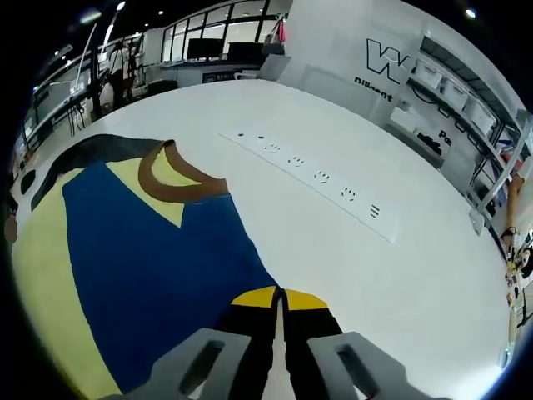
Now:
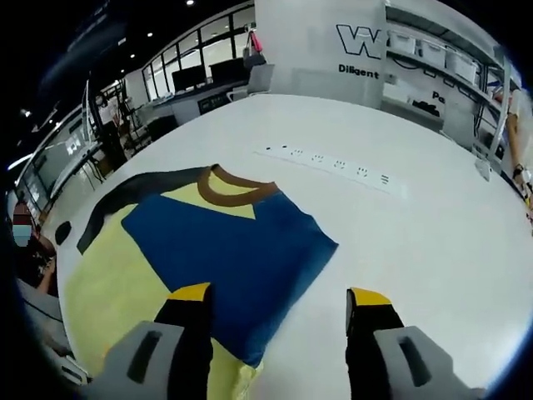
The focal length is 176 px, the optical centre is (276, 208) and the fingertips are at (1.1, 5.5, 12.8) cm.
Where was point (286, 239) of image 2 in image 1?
[210, 267]
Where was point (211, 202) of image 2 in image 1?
[144, 188]
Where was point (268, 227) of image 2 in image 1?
[194, 241]
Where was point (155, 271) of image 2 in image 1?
[70, 255]
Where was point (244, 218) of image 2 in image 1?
[168, 221]
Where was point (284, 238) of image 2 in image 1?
[208, 264]
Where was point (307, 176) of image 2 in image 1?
[274, 181]
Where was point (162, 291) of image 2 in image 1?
[70, 283]
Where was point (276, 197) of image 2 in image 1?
[219, 202]
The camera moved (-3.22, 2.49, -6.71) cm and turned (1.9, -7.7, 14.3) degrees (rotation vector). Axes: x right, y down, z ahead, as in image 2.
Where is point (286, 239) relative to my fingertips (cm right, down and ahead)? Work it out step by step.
Match in image 1: (210, 267)
Lens distortion: too large to triangulate
Depth by eye ≈ 18.9 cm
Right of the camera = (x − centre x) × depth / focal length = (286 − 276) × 18.9 / 176 = 1.1 cm
Down from the camera = (y − centre y) × depth / focal length = (239 − 208) × 18.9 / 176 = 3.3 cm
Offset = (right, down, depth) − fingertips = (1.1, 3.3, 18.9) − (1.1, 5.5, 12.8) = (0.0, -2.2, 6.1) cm
Between the fingers? no
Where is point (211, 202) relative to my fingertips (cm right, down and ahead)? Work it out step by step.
Match in image 1: (144, 188)
Lens distortion: too large to triangulate
Depth by eye ≈ 23.8 cm
Right of the camera ≈ -9.2 cm
Down from the camera ≈ -1.0 cm
Offset = (right, down, depth) − fingertips = (-9.2, -1.0, 23.8) − (1.1, 5.5, 12.8) = (-10.3, -6.5, 11.0) cm
Between the fingers? no
